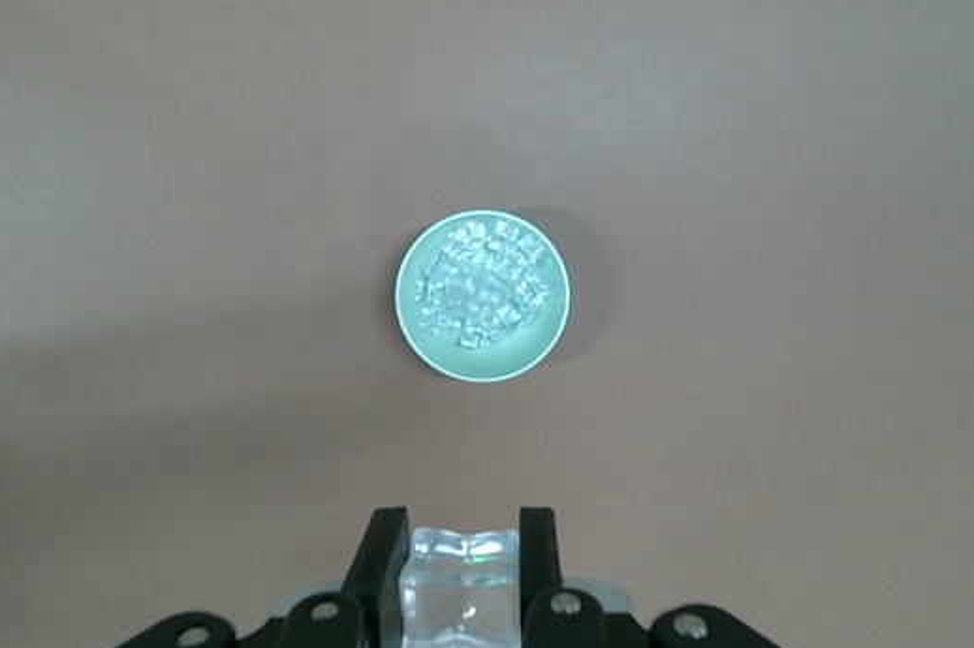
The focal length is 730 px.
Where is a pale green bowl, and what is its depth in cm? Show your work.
Position in the image: (508, 359)
Endpoints: (395, 296), (570, 296)
Apparent size = 570 - 395 = 175 px
True size ≈ 13.6 cm
Depth = focal length * true size / apparent size = 730 * 13.6 / 175 = 56.7 cm
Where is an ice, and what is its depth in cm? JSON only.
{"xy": [457, 579], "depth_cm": 14.9}
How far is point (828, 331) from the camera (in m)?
0.631
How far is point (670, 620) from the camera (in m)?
0.111
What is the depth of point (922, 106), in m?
0.607
